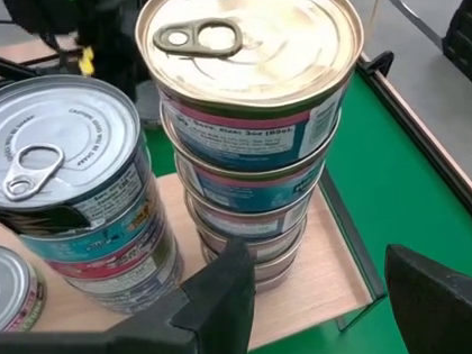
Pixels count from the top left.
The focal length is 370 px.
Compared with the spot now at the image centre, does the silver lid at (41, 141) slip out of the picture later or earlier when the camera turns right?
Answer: Earlier.
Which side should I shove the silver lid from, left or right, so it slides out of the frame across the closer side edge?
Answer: Right.
